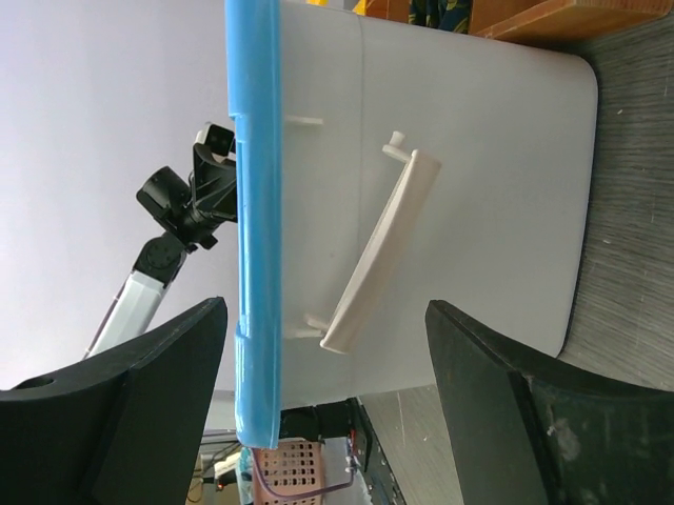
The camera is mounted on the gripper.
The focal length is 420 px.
### Estimate how much forward motion is left before the fingertips draw level with the white side handle at (x=392, y=234). [inches] Return JSON.
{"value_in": 0.7}

### Estimate how much forward motion is left before the fingertips draw level with the blue lid. [inches] Return JSON.
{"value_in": 3.3}

### Which way is the blue lid, left or right of the gripper jaws? Return JSON.
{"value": "left"}

